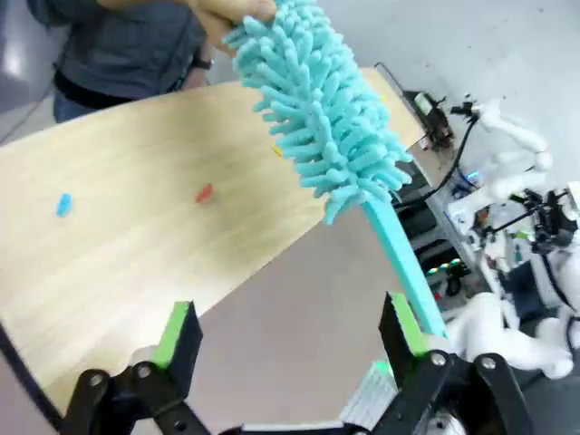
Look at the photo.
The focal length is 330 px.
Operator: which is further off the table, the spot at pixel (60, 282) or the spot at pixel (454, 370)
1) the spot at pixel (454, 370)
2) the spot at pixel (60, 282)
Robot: 1
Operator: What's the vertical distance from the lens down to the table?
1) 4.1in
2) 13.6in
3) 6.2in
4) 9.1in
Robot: 4
